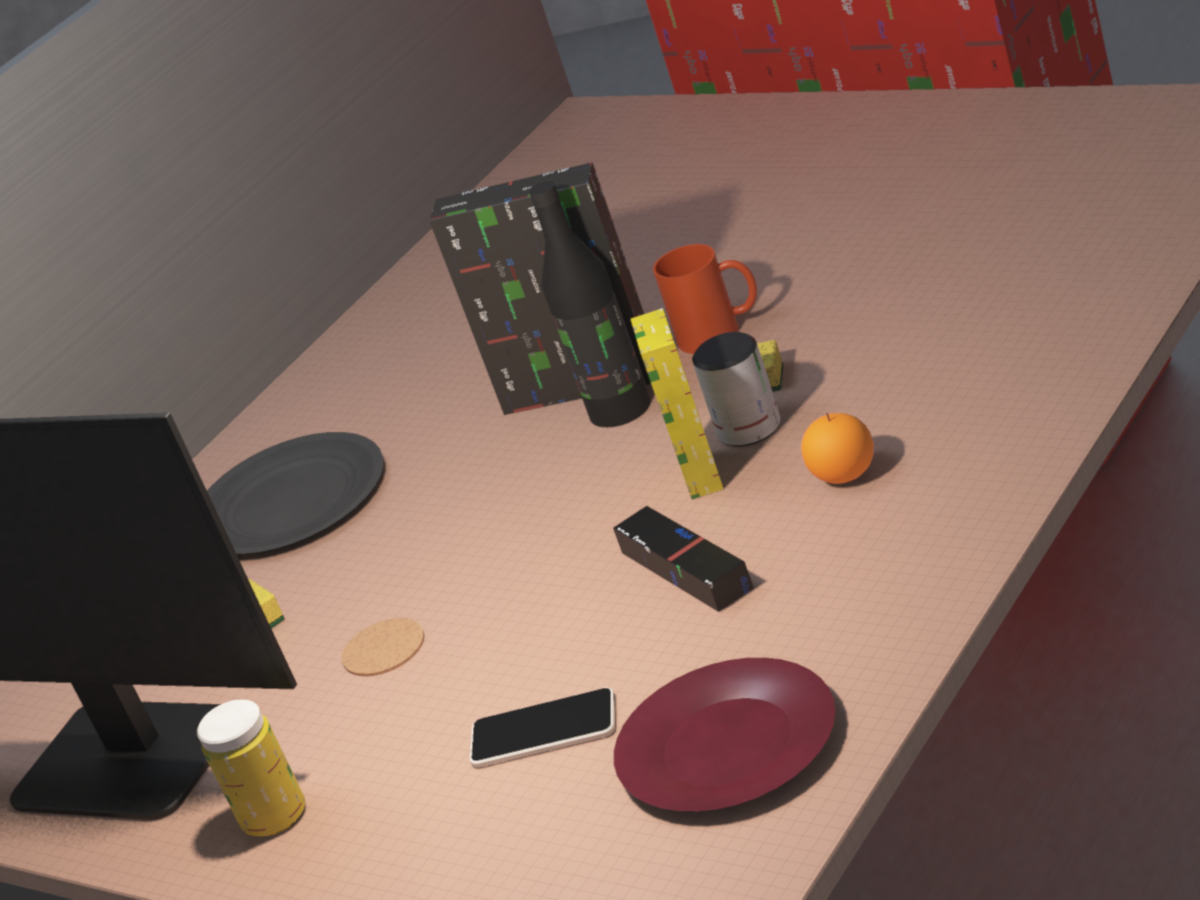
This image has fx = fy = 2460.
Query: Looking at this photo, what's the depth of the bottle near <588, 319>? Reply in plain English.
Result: It's about 279 cm away.
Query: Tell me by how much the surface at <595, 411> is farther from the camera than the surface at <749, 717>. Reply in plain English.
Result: Estimated 53 cm.
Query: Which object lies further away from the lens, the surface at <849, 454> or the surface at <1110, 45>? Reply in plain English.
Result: The more distant is the surface at <1110, 45>.
